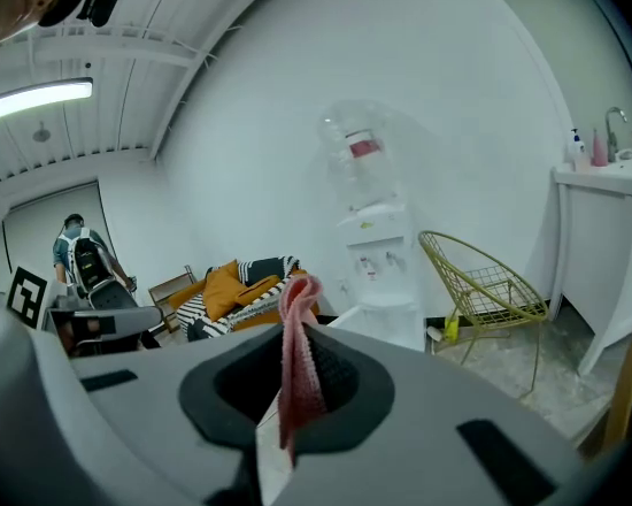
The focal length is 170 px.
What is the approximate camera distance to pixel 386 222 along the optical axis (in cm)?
63.9

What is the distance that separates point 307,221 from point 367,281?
0.560 meters

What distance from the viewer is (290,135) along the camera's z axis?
960 millimetres

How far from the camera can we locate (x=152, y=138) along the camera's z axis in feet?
5.622

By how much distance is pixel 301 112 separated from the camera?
86.6 centimetres

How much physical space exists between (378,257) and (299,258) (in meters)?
0.679

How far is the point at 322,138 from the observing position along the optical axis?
28.06 inches

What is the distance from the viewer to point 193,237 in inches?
83.15

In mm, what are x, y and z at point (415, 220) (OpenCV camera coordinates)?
(510, -160, 827)

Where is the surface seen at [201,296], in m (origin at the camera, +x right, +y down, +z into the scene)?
(-1.298, 0.518, 1.717)

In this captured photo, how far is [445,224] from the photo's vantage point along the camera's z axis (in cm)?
75.8

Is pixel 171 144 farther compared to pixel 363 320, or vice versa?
pixel 171 144

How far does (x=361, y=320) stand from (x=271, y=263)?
0.831 m

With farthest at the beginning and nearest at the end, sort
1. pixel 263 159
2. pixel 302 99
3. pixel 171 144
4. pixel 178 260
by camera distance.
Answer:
pixel 178 260 → pixel 171 144 → pixel 263 159 → pixel 302 99

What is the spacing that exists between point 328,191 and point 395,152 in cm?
42.8

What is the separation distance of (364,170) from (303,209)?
21.31 inches

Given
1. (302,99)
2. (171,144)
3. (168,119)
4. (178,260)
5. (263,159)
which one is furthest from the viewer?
(178,260)

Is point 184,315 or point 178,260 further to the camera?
point 178,260

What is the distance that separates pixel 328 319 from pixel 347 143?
123.2 centimetres

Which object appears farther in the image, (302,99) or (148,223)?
(148,223)

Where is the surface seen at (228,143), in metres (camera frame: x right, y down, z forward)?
(-0.755, -0.965, 1.228)

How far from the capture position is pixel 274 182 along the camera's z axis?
1156 millimetres

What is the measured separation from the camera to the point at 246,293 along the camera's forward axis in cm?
114.8
